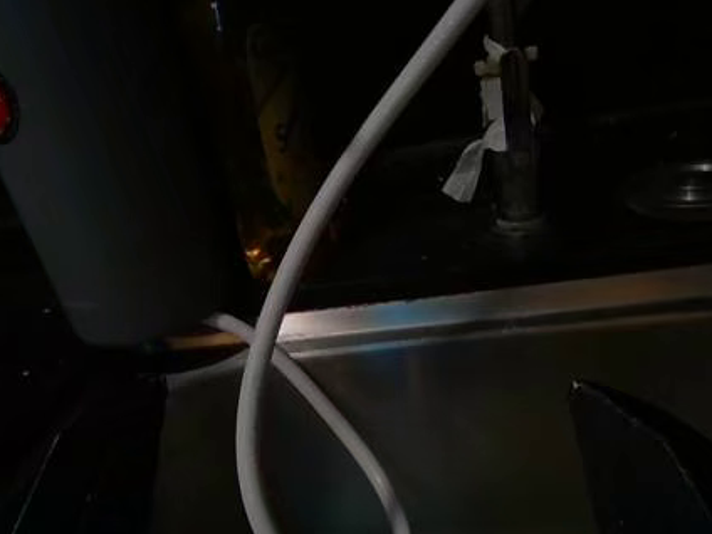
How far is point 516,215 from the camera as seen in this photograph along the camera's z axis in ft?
1.42

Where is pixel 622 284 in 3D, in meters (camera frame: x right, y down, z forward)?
(0.147, 0.010, 0.387)

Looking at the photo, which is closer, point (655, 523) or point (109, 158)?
point (655, 523)

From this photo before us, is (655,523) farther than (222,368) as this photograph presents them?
No

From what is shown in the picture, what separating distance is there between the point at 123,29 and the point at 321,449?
0.871 ft

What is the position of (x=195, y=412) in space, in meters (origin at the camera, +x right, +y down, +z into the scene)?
(-0.099, 0.089, 0.411)

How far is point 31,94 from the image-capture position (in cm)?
33.6

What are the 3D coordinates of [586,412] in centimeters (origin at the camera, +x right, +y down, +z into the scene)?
(3.4, 2.1, 10.2)

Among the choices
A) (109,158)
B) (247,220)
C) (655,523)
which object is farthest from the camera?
(247,220)

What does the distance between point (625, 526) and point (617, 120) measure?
1.347 ft

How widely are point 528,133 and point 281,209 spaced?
0.498 ft

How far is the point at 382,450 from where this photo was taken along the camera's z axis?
41.9cm

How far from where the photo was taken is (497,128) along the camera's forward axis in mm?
383

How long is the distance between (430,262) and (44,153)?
0.23 meters

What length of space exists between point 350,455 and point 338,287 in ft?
0.35

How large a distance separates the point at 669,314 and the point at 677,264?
31mm

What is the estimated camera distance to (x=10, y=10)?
0.32m

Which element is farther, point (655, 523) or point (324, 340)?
point (324, 340)

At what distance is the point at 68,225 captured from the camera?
1.218 ft

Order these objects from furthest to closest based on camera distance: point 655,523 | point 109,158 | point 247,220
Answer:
point 247,220 > point 109,158 > point 655,523

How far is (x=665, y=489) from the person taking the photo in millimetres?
82

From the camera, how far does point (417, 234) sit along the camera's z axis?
0.47 metres

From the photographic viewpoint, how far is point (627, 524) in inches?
3.56
